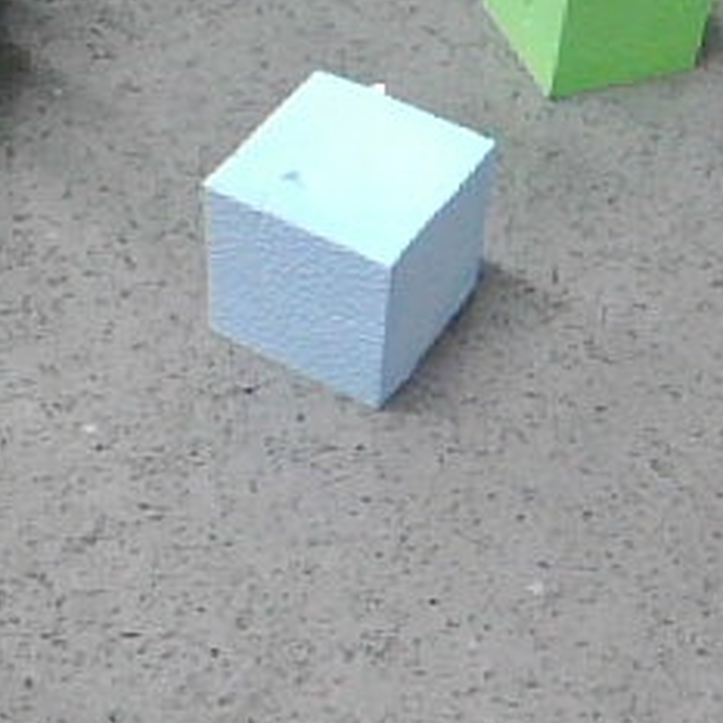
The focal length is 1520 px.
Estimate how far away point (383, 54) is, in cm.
55.3
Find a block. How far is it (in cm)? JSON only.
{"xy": [342, 212], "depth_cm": 40.9}
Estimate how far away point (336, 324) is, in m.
0.427
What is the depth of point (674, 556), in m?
0.418
